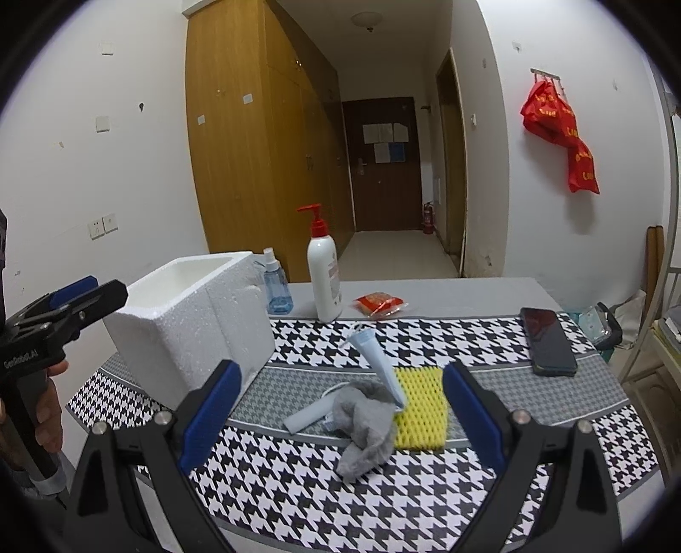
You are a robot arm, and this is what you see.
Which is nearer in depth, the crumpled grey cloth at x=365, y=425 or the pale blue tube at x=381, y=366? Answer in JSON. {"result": "crumpled grey cloth"}
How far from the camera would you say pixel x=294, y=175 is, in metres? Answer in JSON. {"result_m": 1.666}
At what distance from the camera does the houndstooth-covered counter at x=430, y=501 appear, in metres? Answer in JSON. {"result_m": 0.163}
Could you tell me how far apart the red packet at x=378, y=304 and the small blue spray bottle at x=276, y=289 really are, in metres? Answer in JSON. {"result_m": 0.193}
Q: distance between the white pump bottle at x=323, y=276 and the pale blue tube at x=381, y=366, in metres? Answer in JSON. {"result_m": 0.216}
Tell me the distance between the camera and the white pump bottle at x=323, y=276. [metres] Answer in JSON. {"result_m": 0.416}
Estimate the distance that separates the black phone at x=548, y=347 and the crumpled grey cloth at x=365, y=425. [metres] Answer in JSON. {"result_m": 0.302}
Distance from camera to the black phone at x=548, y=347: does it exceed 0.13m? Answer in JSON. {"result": true}
